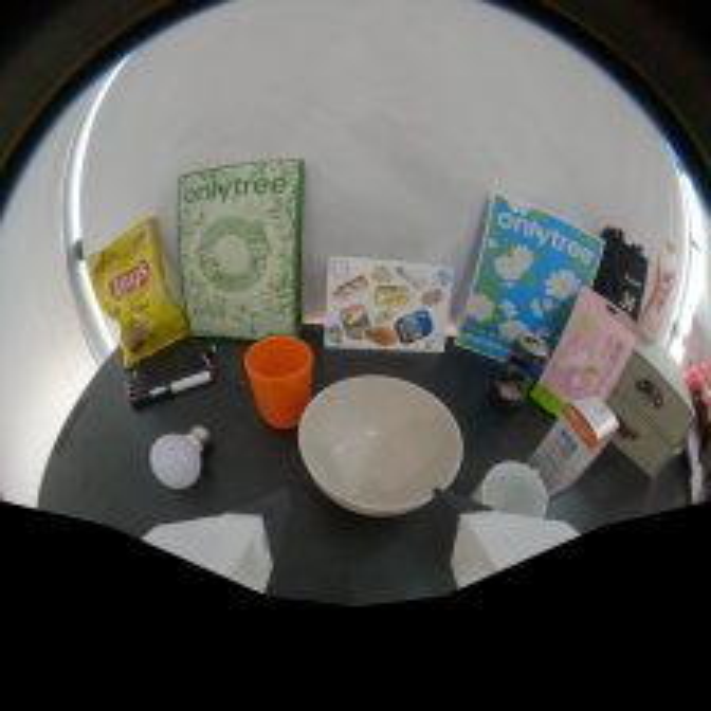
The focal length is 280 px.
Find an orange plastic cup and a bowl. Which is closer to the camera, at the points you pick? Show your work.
Orange plastic cup: pixel (280, 369), depth: about 33.8 cm
Bowl: pixel (376, 445), depth: about 30.4 cm
Compare the depths: 30.4 < 33.8
Closer to the camera: bowl
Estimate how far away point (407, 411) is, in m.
0.30
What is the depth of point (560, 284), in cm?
34.0
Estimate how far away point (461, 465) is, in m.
0.29
